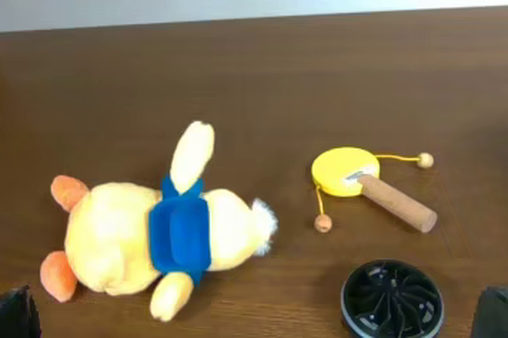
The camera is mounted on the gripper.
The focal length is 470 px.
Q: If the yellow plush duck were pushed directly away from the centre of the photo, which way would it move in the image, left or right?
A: left
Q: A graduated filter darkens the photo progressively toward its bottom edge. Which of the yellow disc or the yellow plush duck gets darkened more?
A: the yellow plush duck
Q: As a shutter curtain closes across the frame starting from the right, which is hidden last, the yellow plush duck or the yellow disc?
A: the yellow plush duck
